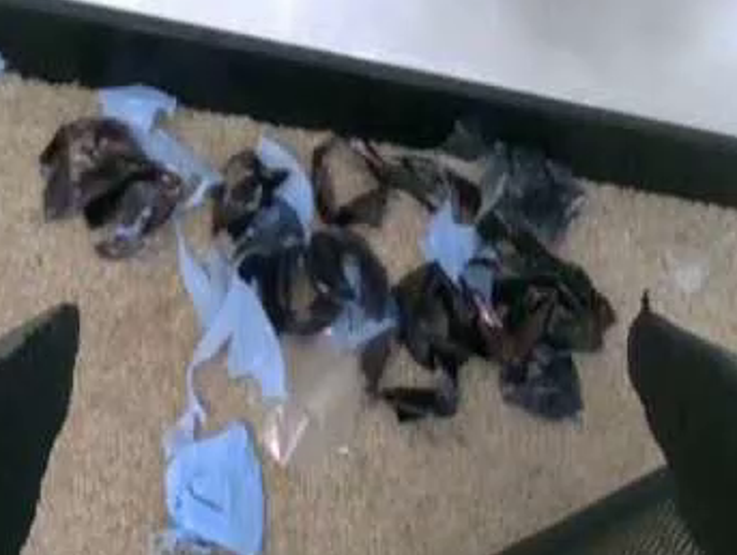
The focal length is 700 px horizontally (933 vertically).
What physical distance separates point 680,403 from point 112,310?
1.139ft

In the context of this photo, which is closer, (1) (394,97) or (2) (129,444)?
(2) (129,444)

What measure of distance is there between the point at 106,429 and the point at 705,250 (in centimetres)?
46.4

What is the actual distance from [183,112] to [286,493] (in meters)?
0.215

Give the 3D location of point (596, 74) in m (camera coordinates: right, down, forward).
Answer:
(0.159, -0.106, 0.517)

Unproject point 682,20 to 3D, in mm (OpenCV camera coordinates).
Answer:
(207, -127, 495)

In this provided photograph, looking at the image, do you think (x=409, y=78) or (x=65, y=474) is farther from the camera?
(x=409, y=78)

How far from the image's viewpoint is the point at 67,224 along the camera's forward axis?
0.415m

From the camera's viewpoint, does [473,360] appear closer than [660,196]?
Yes

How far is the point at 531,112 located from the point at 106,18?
297 millimetres

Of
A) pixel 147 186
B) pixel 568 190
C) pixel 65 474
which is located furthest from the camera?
pixel 568 190

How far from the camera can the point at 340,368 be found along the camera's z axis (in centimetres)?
42.0

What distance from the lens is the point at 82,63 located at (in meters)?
0.447

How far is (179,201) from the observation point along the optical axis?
440 millimetres

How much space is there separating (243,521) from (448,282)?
187 mm

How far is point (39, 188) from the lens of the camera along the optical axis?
421mm

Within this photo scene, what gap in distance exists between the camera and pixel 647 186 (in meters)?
0.580

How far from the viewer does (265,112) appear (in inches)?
19.35

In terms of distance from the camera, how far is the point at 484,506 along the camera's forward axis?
16.44 inches

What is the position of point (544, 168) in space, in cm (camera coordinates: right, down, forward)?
(13.0, -6.0, 53.9)

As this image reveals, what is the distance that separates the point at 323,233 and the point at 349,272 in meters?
0.026

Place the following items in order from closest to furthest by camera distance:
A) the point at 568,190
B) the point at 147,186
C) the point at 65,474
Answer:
the point at 65,474 < the point at 147,186 < the point at 568,190

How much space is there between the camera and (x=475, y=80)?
0.508 meters
